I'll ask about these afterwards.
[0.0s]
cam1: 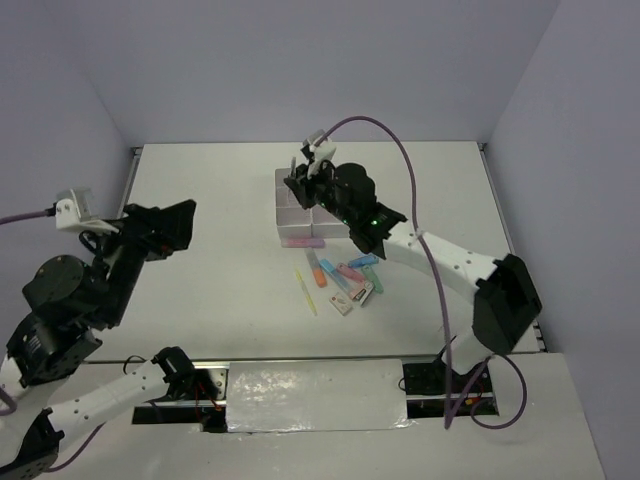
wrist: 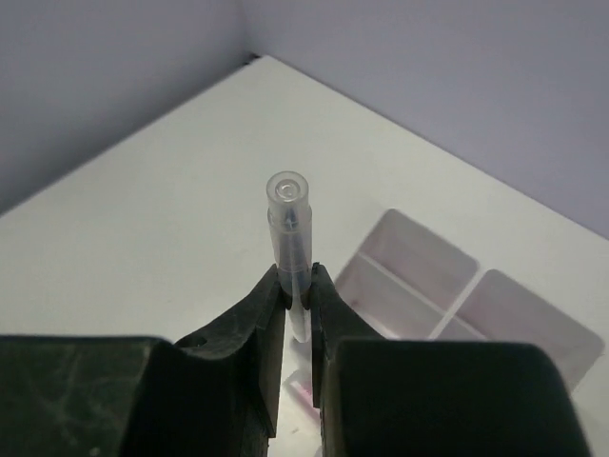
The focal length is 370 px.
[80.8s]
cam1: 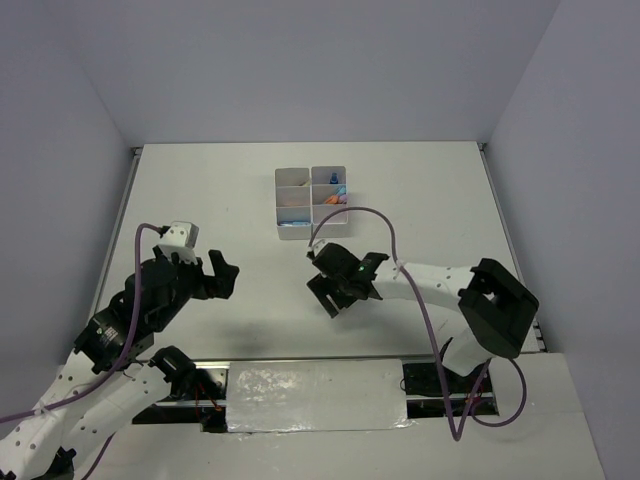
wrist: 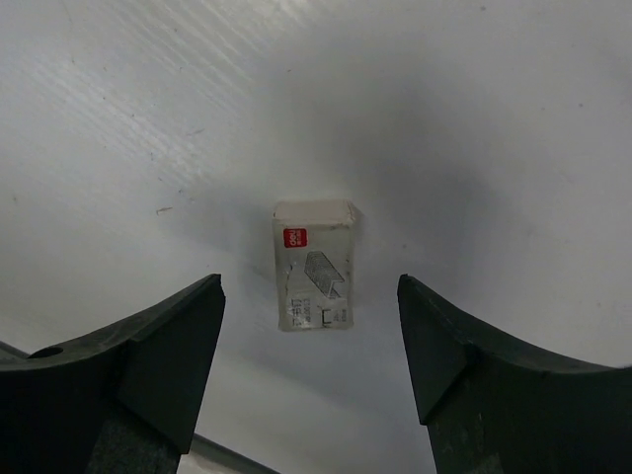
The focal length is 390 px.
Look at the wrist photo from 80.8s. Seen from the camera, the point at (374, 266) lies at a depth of 0.17 m.
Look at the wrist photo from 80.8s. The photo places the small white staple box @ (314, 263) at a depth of 0.15 m.
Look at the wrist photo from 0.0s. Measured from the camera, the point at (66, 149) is 0.59 m away.
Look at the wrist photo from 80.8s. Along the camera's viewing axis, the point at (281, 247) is 0.15 m out.
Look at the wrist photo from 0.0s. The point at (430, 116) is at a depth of 0.53 m.
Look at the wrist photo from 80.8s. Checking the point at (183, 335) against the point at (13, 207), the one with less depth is the point at (183, 335).
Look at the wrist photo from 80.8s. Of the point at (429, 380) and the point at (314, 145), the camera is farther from the point at (314, 145).
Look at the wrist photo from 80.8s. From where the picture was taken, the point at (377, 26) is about 0.13 m away.
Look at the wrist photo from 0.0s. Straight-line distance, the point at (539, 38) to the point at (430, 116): 0.17 m.
